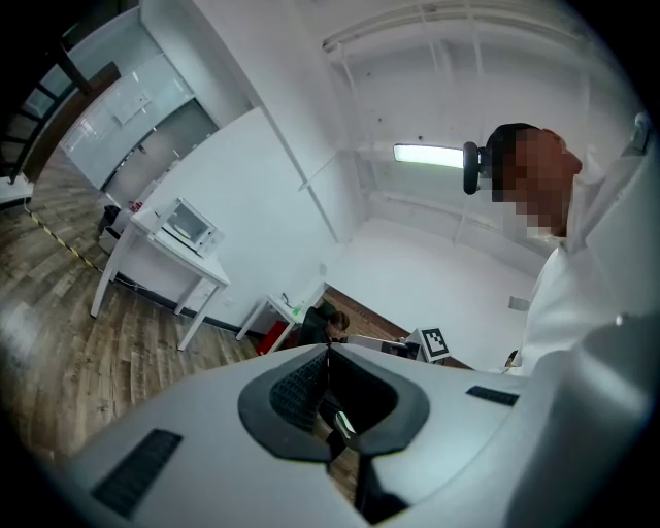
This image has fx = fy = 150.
1. Seen from the camera, which is farther off, the spot at pixel (x=363, y=343) or the white microwave @ (x=190, y=222)?
the white microwave @ (x=190, y=222)
2. Seen from the camera, which is farther off, the spot at pixel (x=301, y=223) or the white table @ (x=197, y=269)?
the spot at pixel (x=301, y=223)
3. Seen from the camera, which is farther off, the spot at pixel (x=248, y=316) or the spot at pixel (x=354, y=283)?
the spot at pixel (x=354, y=283)
4. what is distance of the spot at pixel (x=351, y=286) to the camera
about 2.47 m
5. Give me the direct distance from the white microwave @ (x=190, y=222) to the white table @ (x=197, y=269).
about 0.42 m
6. What's the distance from my viewpoint to the spot at pixel (x=320, y=264)?
about 2.71 m
